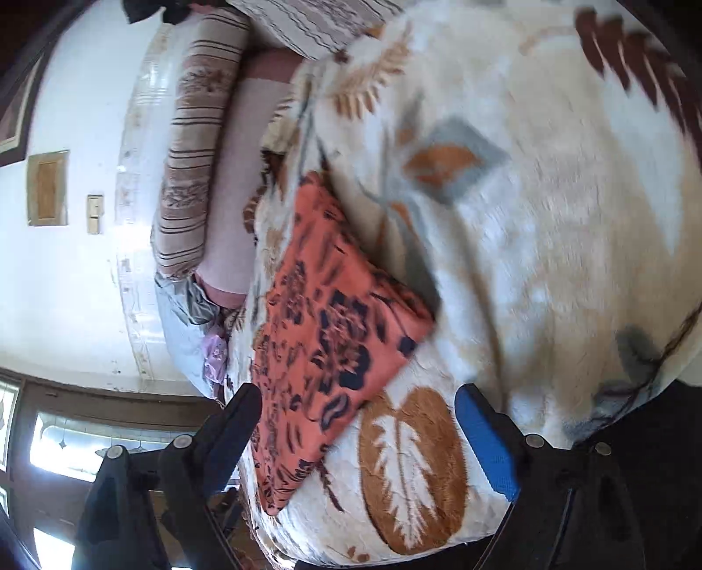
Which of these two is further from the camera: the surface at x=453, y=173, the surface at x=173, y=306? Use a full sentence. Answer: Checking the surface at x=453, y=173 against the surface at x=173, y=306, the farther from the camera turns out to be the surface at x=173, y=306.
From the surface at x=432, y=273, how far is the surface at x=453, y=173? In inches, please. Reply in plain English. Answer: Straight-line distance, the surface at x=432, y=273 to the surface at x=453, y=173: 2.1 in.
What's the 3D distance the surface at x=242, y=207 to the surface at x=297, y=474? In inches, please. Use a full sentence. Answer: Taking depth into account, the surface at x=242, y=207 and the surface at x=297, y=474 are 24.0 in apart.
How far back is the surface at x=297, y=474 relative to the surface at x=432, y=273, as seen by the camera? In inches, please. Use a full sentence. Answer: Relative to the surface at x=432, y=273, the surface at x=297, y=474 is further back by 4.4 in.
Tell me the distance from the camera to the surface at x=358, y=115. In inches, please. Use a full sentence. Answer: Seen from the camera, the surface at x=358, y=115 lies at a depth of 8.8 in.
